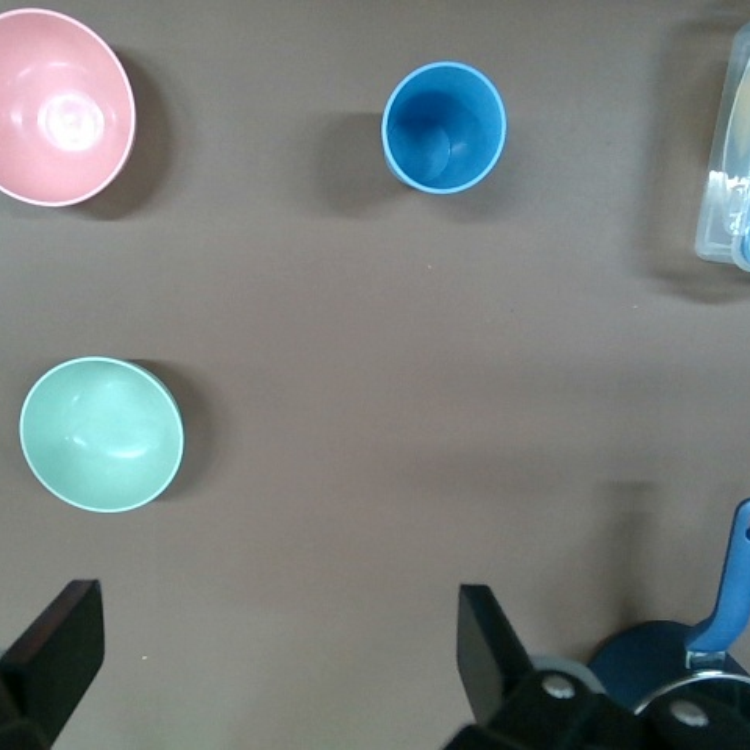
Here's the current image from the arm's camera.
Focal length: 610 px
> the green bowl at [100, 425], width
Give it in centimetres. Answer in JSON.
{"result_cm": 13.2}
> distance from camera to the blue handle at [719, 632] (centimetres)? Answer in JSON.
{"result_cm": 51.5}
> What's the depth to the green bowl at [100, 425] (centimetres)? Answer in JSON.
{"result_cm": 54.5}
